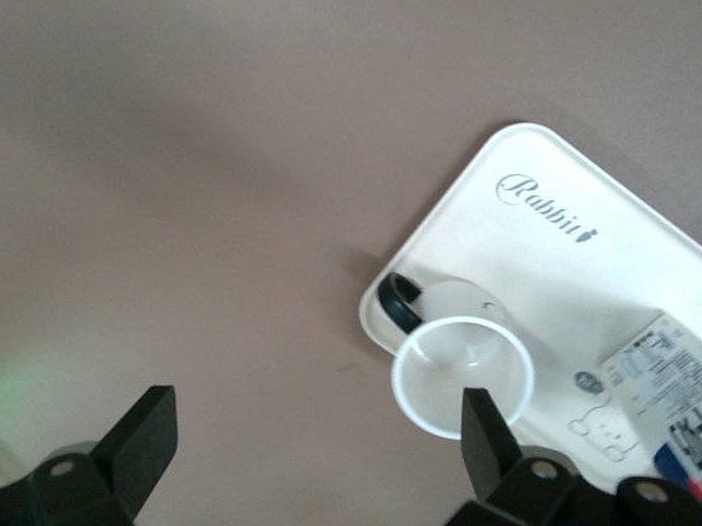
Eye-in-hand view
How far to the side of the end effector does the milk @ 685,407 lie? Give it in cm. That's 23 cm to the right.
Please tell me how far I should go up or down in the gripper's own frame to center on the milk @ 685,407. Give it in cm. It's 7 cm down in the gripper's frame.
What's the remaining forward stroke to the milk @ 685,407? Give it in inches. Estimated 6 in.
